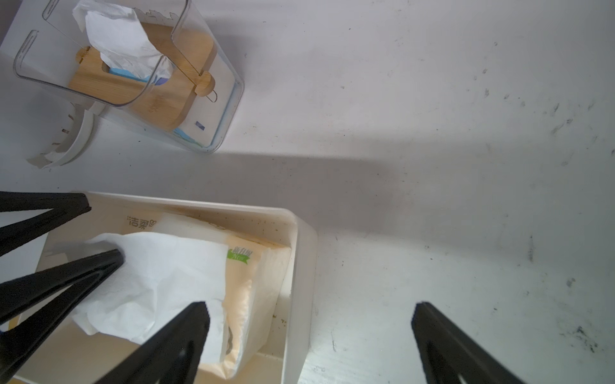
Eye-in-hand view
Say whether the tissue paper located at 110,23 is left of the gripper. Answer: Yes.
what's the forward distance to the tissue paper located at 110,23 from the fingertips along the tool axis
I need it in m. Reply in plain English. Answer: For the fingertips to be even with the tissue paper located at 110,23, the arm must advance 0.164 m.
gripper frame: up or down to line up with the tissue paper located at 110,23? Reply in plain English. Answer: In the gripper's own frame, pointing straight at the tissue paper located at 110,23 requires the gripper to move up.
